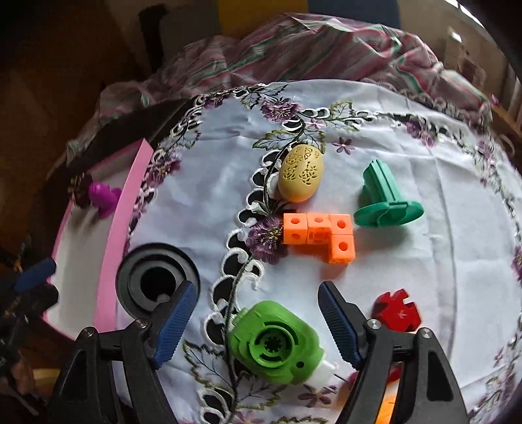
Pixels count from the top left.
Q1. Would a student be correct in claiming the camera is closer to the yellow perforated egg located at (302, 172) than to the green-and-white toy?
A1. no

Q2. Reading the image from its top edge downward, does the green-and-white toy come before the yellow perforated egg located at (302, 172)?
A2. no

Q3. To tow the teal stand located at (384, 202) toward the nearer side edge of the picture, do you pull it right?
A3. yes

Q4. In 'the green-and-white toy is ___ the camera than the yellow perforated egg located at (302, 172)', which phrase, farther from or closer to, would make the sentence wrong?
A4. farther from

